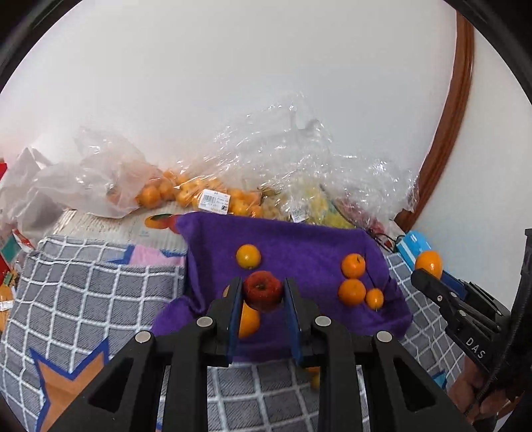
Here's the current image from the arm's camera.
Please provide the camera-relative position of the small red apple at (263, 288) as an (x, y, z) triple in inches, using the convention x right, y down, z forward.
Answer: (0.0, 1.2, 4.3)
